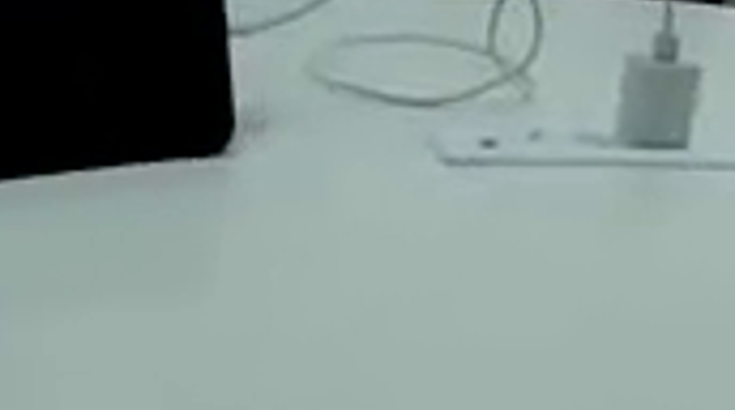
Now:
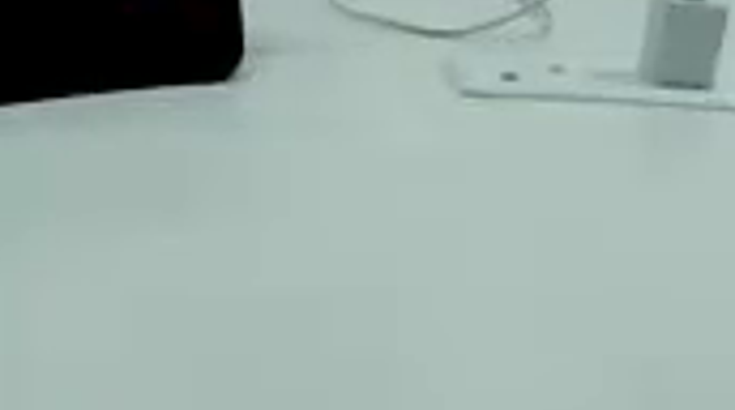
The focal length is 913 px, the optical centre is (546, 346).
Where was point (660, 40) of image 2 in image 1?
[635, 101]
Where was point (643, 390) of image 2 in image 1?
out of view
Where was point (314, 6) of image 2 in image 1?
[301, 79]
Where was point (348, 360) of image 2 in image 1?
out of view
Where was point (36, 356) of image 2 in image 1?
out of view
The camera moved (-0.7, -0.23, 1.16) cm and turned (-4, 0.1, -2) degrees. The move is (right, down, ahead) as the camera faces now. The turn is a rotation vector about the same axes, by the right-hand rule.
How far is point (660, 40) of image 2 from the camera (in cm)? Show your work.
Match in image 1: (635, 101)
Lens distortion: too large to triangulate
Estimated depth ~ 47.6 cm
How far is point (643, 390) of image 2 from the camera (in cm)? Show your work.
Match in image 1: out of view, so can't triangulate
Estimated depth ~ 26.1 cm
